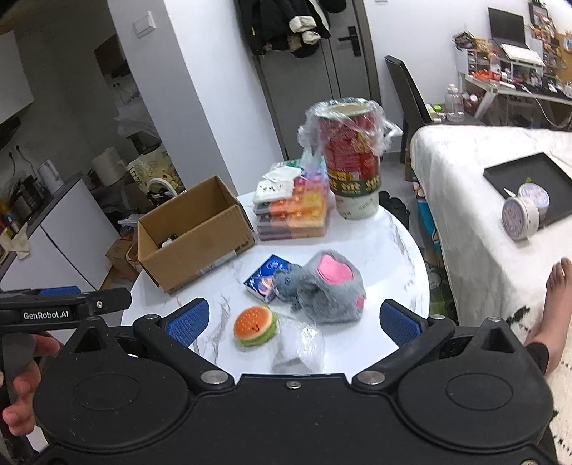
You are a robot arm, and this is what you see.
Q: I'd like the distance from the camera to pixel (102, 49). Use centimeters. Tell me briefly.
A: The depth of pixel (102, 49) is 129.1 centimeters.
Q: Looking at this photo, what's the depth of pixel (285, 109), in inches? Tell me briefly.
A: Along the camera's viewing axis, pixel (285, 109) is 70.3 inches out.
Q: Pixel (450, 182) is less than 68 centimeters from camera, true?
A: Nope.
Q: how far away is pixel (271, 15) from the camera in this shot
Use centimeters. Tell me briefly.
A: The depth of pixel (271, 15) is 111.2 centimeters.
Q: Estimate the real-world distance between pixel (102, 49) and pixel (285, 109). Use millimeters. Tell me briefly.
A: A straight line from pixel (102, 49) to pixel (285, 109) would be 1625 millimeters long.
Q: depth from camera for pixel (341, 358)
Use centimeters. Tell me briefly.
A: Pixel (341, 358) lies at roughly 31.0 centimeters from the camera.
